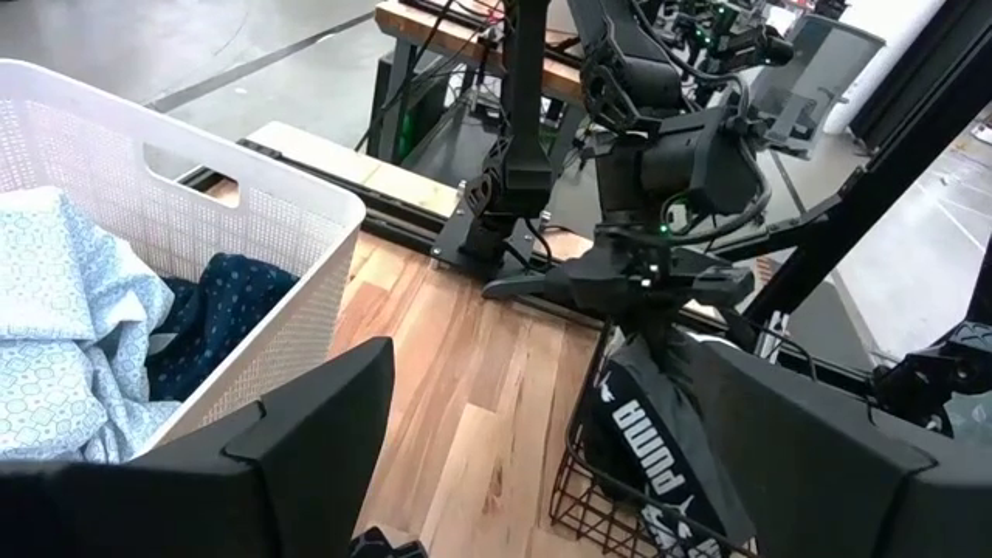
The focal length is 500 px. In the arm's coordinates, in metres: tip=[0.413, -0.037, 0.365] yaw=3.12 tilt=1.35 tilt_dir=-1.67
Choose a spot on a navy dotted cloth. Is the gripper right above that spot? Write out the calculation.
Navy dotted cloth: pixel (222, 304)
Spot straight below the gripper: below the picture
Error right in the picture ~ -0.149 m
Error up in the picture ~ 0.191 m
Picture right, in the arm's axes = (cos(yaw), sin(yaw)) = (cos(3.12), sin(3.12)) = (-1.000, 0.022)
Picture up, in the arm's axes = (-sin(yaw), cos(yaw)) = (-0.022, -1.000)
Move = error right * picture right + error up * picture up = -0.149 * (-1.000, 0.022) + 0.191 * (-0.022, -1.000) = (0.145, -0.194) m
Target = tip + move = (0.413, -0.037) + (0.145, -0.194) = (0.558, -0.231) m
Distance to move = sqrt(0.145**2 + (-0.194)**2) = 0.242 m
Lined up (within 0.02 m)? 0.242 >= 0.02, so no
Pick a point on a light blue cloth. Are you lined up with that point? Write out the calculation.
Light blue cloth: pixel (84, 296)
Spot straight below the gripper: below the picture
Error right in the picture ~ -0.210 m
Error up in the picture ~ 0.155 m
Picture right, in the arm's axes = (cos(yaw), sin(yaw)) = (cos(3.12), sin(3.12)) = (-1.000, 0.022)
Picture up, in the arm's axes = (-sin(yaw), cos(yaw)) = (-0.022, -1.000)
Move = error right * picture right + error up * picture up = -0.210 * (-1.000, 0.022) + 0.155 * (-0.022, -1.000) = (0.207, -0.160) m
Target = tip + move = (0.413, -0.037) + (0.207, -0.160) = (0.620, -0.197) m
Distance to move = sqrt(0.207**2 + (-0.160)**2) = 0.262 m
Lined up (within 0.02 m)? 0.262 >= 0.02, so no
